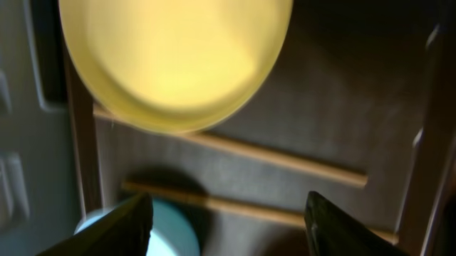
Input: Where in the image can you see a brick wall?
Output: I can't spot any brick wall.
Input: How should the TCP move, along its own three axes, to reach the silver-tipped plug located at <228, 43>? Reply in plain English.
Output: I can't tell, because I don't see any silver-tipped plug.
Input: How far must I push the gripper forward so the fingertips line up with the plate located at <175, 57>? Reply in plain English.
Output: Measured along the approach axis, the fingertips are short of the plate located at <175, 57> by 126 mm.
